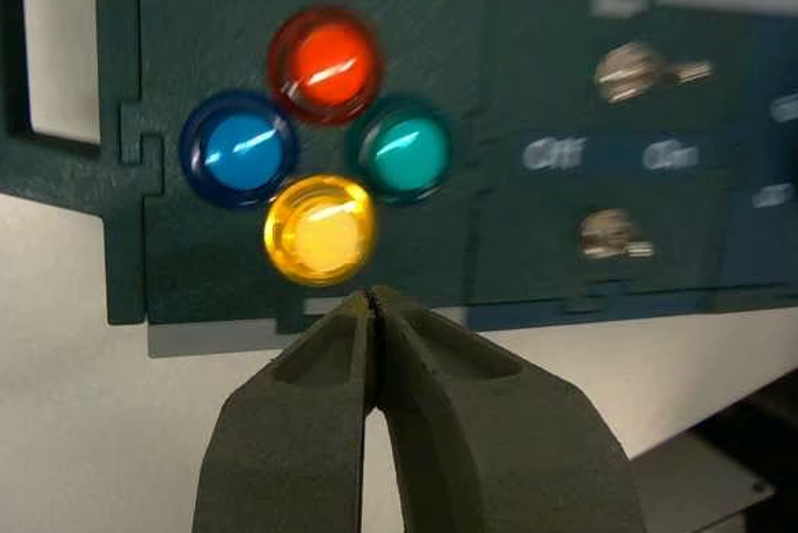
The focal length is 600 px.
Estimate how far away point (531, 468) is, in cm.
7.0
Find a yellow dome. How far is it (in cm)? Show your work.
Location: (322, 227)
Opposite edges: (263, 230), (376, 230)
Size in pixels = 376 - 263 = 113 px
Physical size ~ 3.3 cm
Distance from the camera = focal length * physical size / size in pixels = 600 * 3.3 / 113 = 17.5 cm
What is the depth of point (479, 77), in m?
0.181
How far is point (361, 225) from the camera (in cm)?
17.4
